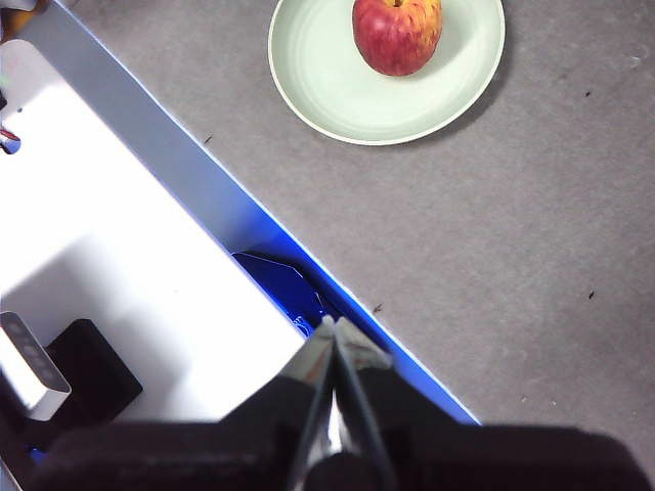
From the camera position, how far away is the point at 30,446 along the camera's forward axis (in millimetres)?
322

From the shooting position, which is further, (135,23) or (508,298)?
(135,23)

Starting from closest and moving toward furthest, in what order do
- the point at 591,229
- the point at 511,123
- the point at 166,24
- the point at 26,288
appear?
the point at 591,229 → the point at 511,123 → the point at 26,288 → the point at 166,24

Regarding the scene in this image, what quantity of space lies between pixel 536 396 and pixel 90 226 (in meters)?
0.404

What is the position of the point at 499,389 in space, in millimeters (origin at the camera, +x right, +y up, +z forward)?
(125, -111, 353)

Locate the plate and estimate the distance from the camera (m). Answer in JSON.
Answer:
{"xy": [329, 87], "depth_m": 0.420}

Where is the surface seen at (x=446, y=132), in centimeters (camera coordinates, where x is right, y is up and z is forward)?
(9.5, 9.6, 39.7)

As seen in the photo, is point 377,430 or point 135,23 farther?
point 135,23

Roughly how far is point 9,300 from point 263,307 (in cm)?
23.9

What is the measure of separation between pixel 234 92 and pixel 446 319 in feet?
0.921

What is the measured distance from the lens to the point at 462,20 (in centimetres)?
41.0

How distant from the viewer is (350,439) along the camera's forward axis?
101mm

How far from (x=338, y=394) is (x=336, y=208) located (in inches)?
11.58

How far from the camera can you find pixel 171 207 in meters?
0.418

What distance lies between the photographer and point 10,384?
1.074 ft

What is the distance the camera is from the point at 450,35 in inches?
16.23

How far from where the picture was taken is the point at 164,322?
39.7 centimetres

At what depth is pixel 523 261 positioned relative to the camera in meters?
0.367
